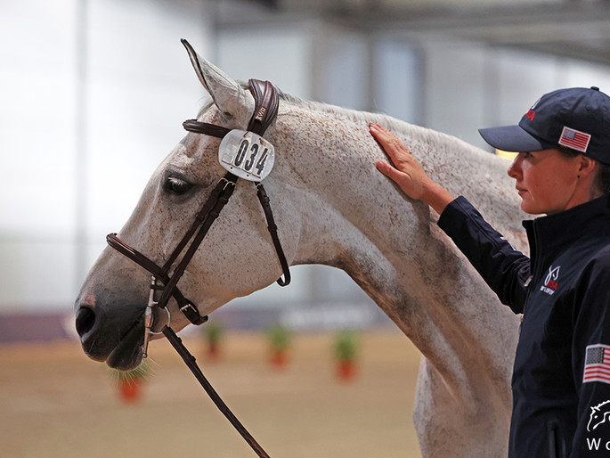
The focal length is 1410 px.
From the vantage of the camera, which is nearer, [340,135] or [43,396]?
[340,135]

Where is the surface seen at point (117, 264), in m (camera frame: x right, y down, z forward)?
(-0.49, 0.09, 3.68)

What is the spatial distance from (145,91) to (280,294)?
6.06 meters

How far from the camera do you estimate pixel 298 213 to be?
3.69 meters

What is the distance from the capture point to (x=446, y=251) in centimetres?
386

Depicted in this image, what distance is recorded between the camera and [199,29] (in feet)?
101

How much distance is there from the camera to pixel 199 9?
30727 millimetres

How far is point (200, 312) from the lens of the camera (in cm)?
374

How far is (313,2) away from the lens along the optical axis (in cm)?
3275

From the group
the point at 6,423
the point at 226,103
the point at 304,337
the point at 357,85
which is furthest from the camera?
the point at 357,85

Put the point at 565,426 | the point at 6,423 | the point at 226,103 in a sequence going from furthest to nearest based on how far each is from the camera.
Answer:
the point at 6,423 → the point at 226,103 → the point at 565,426

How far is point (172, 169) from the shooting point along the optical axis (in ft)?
11.9

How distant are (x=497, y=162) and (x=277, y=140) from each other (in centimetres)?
97

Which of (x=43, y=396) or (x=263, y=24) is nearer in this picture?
(x=43, y=396)

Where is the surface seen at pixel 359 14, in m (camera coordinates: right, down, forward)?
(1.31, -5.18, 34.16)

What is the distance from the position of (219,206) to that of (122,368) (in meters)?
0.52

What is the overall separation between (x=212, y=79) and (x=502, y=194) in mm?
1173

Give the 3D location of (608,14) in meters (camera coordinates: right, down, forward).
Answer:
(6.20, -4.37, 28.90)

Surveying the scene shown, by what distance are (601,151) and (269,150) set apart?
3.60 ft

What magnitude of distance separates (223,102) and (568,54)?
102 ft

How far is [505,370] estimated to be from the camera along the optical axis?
3.89 m

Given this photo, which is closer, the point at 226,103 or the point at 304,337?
the point at 226,103

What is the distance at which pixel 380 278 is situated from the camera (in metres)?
3.77
